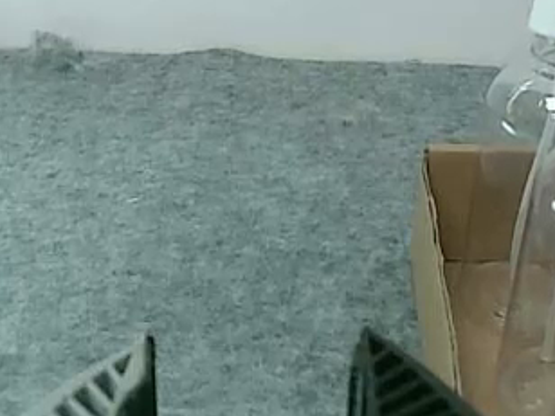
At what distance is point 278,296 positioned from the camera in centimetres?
31.3

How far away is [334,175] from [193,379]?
0.135 metres

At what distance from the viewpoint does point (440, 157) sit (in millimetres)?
295

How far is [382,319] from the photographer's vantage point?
0.989 ft

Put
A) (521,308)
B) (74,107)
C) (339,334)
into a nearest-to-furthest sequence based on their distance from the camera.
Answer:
(521,308) < (339,334) < (74,107)

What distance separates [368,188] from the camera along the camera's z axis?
1.210 feet

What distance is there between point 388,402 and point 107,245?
24.9 centimetres

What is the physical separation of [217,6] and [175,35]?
32 millimetres

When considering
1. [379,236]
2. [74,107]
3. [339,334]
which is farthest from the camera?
[74,107]

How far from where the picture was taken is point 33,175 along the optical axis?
0.384m

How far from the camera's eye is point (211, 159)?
389 mm

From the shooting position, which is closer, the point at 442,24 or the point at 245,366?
the point at 245,366

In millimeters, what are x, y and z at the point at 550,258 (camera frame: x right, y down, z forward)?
(75, 14, 229)

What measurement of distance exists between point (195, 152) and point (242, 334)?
0.125 meters

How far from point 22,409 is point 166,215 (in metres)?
0.113

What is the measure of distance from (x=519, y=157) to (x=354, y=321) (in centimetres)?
8.6

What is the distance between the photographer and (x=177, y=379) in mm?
280

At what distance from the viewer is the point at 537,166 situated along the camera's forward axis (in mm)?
248

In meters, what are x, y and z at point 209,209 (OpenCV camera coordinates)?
(-0.030, 0.001, 0.358)

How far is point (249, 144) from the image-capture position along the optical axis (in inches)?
15.81

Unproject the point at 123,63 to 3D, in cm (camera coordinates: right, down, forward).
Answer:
(-9.0, -8.5, 47.4)

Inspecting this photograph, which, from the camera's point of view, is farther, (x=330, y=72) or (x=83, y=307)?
(x=330, y=72)
